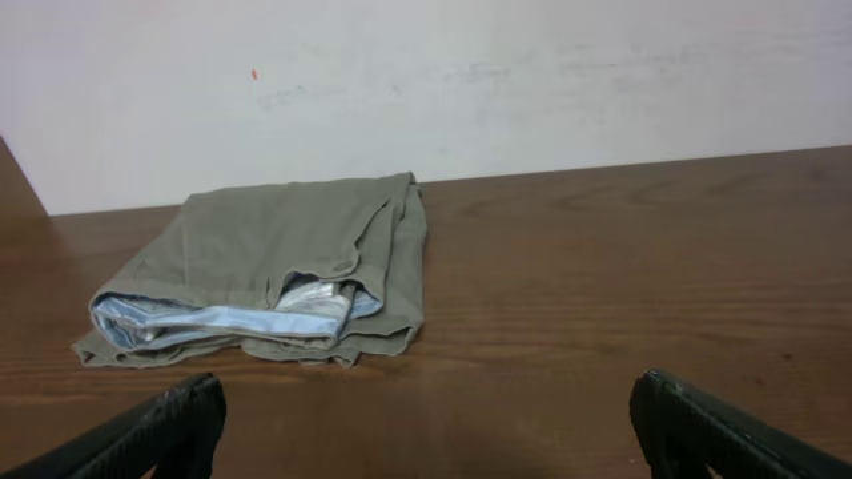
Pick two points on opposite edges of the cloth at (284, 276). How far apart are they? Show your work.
Real span ≈ 25.8 cm
Edges: (97, 292), (421, 265)
Span in the image = √((421 − 97)² + (292 − 265)²) = 325 px
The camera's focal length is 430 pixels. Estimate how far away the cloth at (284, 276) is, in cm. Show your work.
Distance from the camera = focal length × real span ÷ span in the image = 430 × 25.8 ÷ 325 = 34.1 cm
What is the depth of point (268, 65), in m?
0.543
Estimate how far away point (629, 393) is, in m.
0.291
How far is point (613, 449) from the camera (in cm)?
25.8
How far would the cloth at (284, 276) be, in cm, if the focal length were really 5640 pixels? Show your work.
Distance from the camera = focal length × real span ÷ span in the image = 5640 × 25.8 ÷ 325 = 447.7 cm
